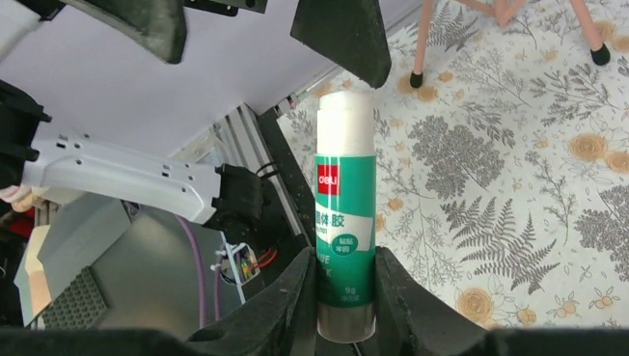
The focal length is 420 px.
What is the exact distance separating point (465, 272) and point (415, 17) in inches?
18.31

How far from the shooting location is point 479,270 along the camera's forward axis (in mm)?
477

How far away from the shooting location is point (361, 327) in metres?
0.130

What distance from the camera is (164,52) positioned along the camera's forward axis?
0.127 metres

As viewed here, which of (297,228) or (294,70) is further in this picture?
(294,70)

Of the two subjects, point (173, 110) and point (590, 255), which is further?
point (173, 110)

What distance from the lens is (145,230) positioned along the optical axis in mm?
817

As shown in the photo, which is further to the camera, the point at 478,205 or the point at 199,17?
the point at 199,17

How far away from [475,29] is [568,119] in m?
0.225

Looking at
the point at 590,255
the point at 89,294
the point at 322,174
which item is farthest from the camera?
the point at 89,294

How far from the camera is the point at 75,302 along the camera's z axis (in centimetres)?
79.8

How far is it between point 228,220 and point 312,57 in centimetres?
42.1

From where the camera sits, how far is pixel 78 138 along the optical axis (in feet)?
1.530

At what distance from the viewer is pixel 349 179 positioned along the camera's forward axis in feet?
0.411

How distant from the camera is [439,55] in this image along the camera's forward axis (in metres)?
0.664

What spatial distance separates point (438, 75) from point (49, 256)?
85.6 centimetres

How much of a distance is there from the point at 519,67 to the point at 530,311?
1.133 ft

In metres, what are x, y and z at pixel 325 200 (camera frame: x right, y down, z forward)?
(0.004, 0.007, 0.128)

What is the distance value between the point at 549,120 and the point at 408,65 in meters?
0.247

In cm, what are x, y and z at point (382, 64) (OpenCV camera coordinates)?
(3.0, -5.0, 18.5)

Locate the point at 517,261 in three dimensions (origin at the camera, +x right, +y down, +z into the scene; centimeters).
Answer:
(23.6, 9.7, 46.1)

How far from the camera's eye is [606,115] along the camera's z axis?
489 mm

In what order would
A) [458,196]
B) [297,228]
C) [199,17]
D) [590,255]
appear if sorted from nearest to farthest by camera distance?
1. [590,255]
2. [458,196]
3. [297,228]
4. [199,17]
